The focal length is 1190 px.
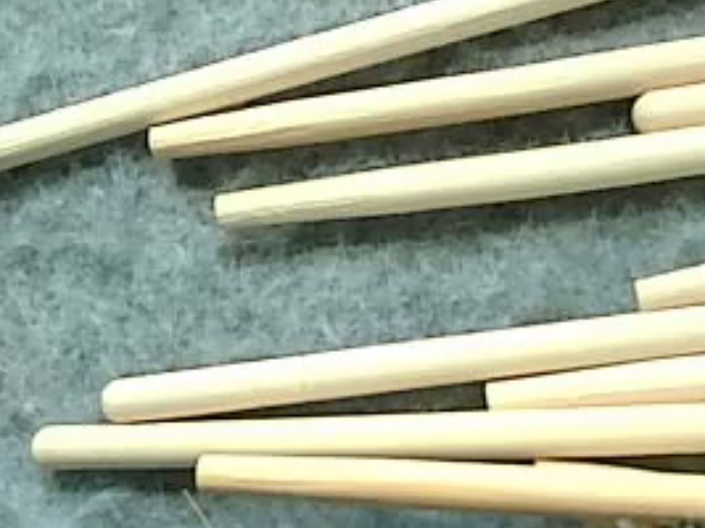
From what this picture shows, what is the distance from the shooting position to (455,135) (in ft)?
0.495

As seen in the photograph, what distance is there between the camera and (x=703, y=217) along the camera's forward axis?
0.461 ft

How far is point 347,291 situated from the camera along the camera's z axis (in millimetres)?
149

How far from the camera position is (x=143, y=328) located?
15.5 cm

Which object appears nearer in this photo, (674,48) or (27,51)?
(674,48)

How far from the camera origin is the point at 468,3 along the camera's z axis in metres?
0.150

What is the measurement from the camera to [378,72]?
15.4 centimetres

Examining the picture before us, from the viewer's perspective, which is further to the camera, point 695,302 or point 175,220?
point 175,220

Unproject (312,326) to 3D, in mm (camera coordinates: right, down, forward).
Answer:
(-5, 8, 149)

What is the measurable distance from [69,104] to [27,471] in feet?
0.163

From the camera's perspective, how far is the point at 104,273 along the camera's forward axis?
0.519 ft

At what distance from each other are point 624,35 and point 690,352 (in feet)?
0.133

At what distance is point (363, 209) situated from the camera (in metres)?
0.147

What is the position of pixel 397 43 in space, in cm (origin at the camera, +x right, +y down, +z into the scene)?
(0.6, -2.7, 15.1)

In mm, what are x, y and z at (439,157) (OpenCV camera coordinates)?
(11, -13, 151)

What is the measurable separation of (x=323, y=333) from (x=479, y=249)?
22 millimetres

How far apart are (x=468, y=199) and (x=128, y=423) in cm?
5.1

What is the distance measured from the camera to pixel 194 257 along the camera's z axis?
0.156m

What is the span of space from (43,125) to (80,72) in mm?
10

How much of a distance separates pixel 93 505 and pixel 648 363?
71mm
